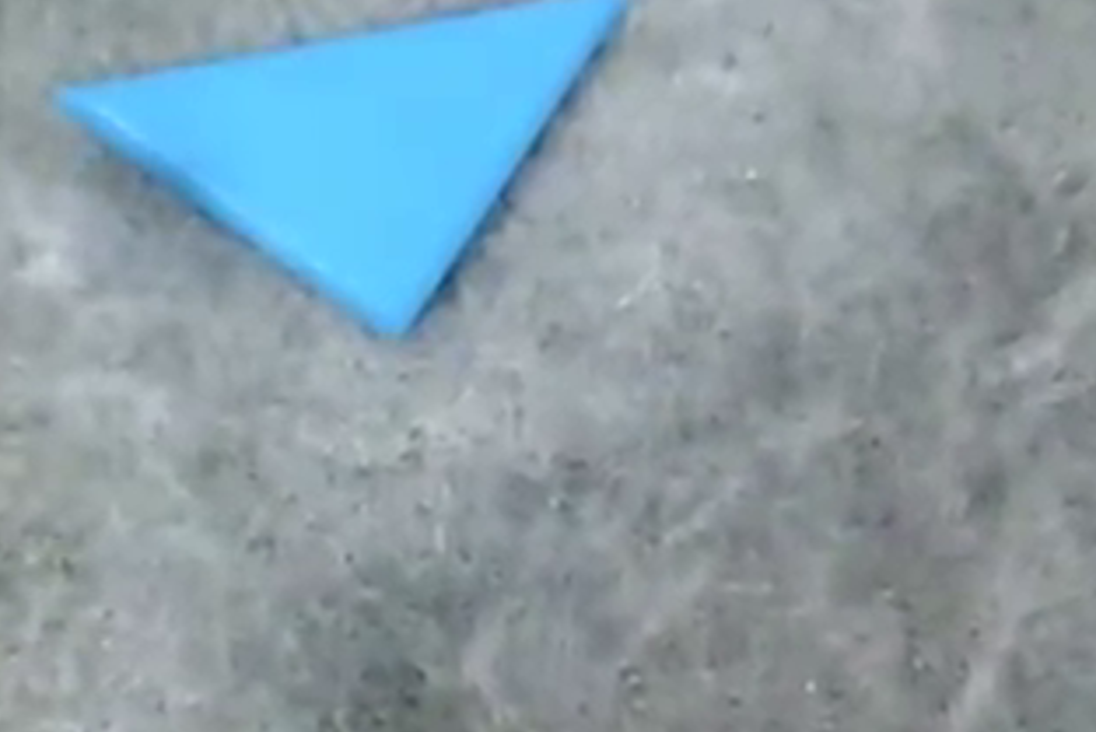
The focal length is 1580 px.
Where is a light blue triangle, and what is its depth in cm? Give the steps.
Position in the image: (358, 131)
Edges: (339, 36), (397, 335)
Span in pixels = sqrt((397 - 339)^2 + (335 - 36)^2) = 305 px
Real span ≈ 2.5 cm
Depth = focal length * real span / span in pixels = 1580 * 2.5 / 305 = 13.0 cm
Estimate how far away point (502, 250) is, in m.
0.14
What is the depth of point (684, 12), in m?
0.14
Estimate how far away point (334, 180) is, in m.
0.13
